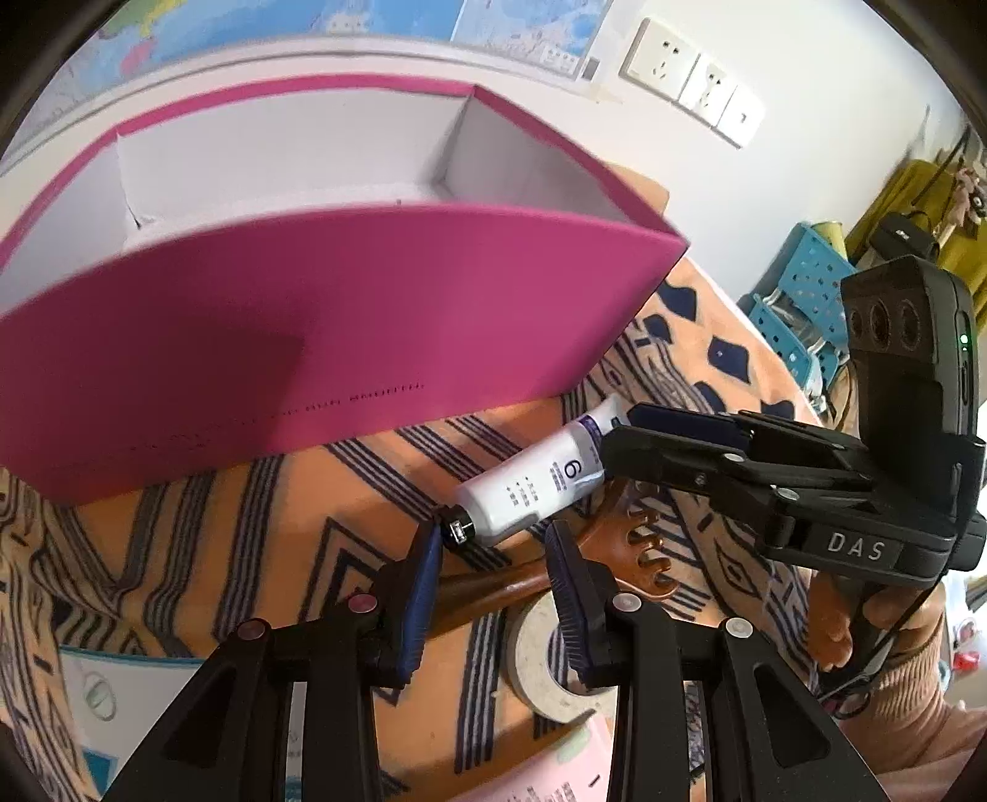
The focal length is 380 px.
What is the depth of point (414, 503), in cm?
14.9
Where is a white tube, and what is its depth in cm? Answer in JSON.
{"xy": [560, 469], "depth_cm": 13.9}
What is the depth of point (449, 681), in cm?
11.5
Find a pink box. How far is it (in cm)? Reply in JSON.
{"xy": [214, 290], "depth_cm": 6.6}
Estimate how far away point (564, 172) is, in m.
0.167
